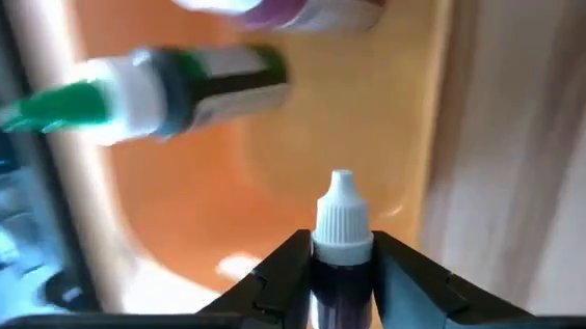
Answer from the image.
**Question:** If I crop a thin strip at a time from the left side, which of the green-capped bottle at [156, 89] or the white cap at [343, 220] stays in the picture longer?
A. the white cap
B. the green-capped bottle
**Answer:** A

**Question:** Looking from the camera, on which side of the dark purple bottle at [342, 296] would you find the green-capped bottle at [156, 89], left or right?
A. right
B. left
**Answer:** B

**Question:** If the items were numbered upward starting from the bottom of the picture, which of the green-capped bottle at [156, 89] or the dark purple bottle at [342, 296] gets the larger number?
A. the green-capped bottle
B. the dark purple bottle
**Answer:** A

